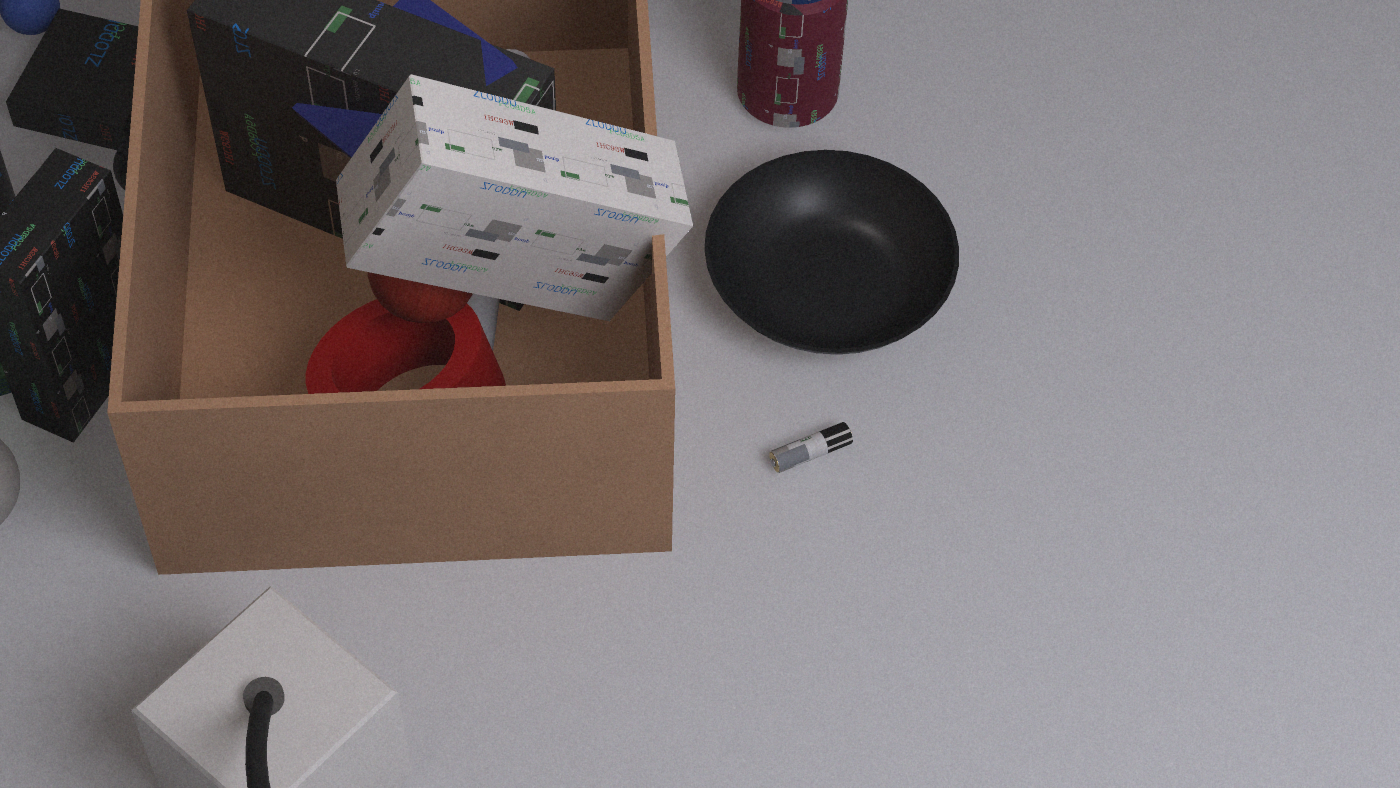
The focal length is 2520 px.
Work out how far the box @ [509, 200] is from the camera's viewpoint. 1.35 m
Estimate depth: the bowl @ [831, 251]. 1.61 m
Tell me how far it is between pixel [1395, 733] and the battery @ [811, 447]. 0.37 m
From the camera, how far is pixel [495, 33]? 1.68 m
